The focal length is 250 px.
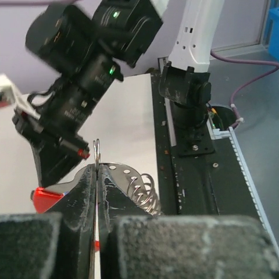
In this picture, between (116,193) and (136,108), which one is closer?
(116,193)

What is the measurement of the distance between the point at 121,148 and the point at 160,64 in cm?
35.1

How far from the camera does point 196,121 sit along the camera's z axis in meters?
0.558

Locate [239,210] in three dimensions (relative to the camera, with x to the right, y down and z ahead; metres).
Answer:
(0.161, 0.115, 0.435)

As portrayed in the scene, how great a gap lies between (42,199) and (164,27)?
0.614 meters

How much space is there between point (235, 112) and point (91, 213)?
56.3cm

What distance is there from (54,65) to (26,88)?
0.693m

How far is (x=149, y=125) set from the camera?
0.620 meters

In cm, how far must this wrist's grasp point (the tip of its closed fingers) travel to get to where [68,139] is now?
17.8

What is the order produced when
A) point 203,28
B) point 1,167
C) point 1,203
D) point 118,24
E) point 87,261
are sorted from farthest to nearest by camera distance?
point 1,167, point 1,203, point 203,28, point 118,24, point 87,261

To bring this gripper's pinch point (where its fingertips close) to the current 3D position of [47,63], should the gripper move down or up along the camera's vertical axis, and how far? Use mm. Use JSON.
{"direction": "up", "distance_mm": 101}

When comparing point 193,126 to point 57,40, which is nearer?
point 57,40

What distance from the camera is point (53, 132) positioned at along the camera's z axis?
29.8 centimetres

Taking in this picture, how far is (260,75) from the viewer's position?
0.677 metres

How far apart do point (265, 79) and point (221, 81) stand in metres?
0.098

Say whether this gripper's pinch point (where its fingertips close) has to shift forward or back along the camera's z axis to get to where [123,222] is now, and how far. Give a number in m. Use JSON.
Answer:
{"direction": "back", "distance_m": 0.112}

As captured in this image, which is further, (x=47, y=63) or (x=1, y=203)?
(x=1, y=203)

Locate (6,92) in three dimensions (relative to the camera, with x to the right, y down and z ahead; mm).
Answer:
(-147, -52, 257)

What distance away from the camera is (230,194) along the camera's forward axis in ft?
1.496

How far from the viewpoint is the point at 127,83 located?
762mm

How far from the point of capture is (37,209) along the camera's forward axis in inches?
14.12

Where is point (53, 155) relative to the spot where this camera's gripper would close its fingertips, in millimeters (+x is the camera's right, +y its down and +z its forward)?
(-90, 4, 175)

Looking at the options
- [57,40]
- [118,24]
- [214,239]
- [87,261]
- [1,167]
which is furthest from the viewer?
[1,167]

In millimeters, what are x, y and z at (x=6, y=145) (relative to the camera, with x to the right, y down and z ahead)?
(-368, 17, 645)

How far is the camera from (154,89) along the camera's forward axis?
2.359ft

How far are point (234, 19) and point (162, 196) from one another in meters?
0.549

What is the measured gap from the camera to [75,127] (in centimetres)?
32.0
